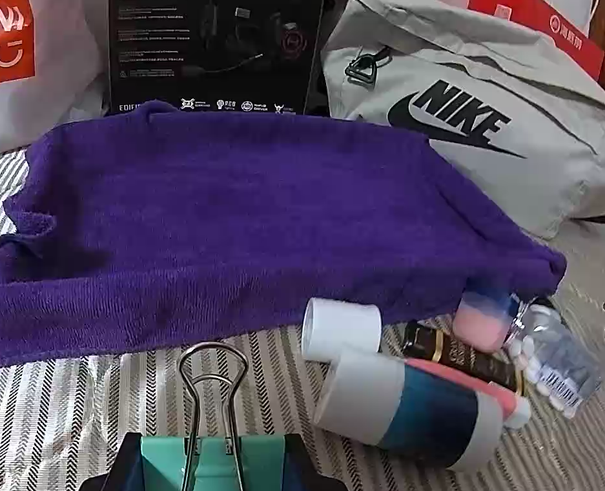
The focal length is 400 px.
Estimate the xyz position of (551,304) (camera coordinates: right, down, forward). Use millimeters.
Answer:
(190, 29, 256)

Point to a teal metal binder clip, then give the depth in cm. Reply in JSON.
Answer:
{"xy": [212, 477], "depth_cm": 9.1}

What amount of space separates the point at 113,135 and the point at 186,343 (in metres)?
0.197

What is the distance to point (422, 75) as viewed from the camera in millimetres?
376

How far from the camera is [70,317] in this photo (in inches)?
5.35

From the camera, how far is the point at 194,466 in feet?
0.294

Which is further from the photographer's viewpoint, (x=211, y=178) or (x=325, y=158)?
(x=325, y=158)

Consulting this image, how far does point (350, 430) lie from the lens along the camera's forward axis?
0.134 meters

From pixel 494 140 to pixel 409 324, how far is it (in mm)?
252

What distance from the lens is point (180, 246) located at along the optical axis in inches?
8.52

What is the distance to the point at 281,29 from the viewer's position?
0.369 m

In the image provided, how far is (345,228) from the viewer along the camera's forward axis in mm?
266

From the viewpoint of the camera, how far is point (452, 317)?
227mm

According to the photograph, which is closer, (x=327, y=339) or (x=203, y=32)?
(x=327, y=339)

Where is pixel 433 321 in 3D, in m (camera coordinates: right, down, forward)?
(0.077, 0.040, 0.220)

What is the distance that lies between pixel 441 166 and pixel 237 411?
291 mm

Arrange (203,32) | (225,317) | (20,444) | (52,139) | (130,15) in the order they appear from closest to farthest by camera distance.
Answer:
1. (20,444)
2. (225,317)
3. (52,139)
4. (130,15)
5. (203,32)

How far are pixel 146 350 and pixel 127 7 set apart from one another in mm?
333
